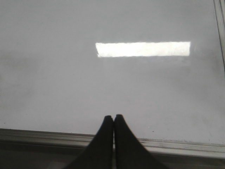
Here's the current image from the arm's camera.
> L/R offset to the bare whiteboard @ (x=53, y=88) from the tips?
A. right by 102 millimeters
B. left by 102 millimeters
B. left by 102 millimeters
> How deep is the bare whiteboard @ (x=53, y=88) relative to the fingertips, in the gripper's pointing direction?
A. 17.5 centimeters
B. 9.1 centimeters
A. 17.5 centimeters
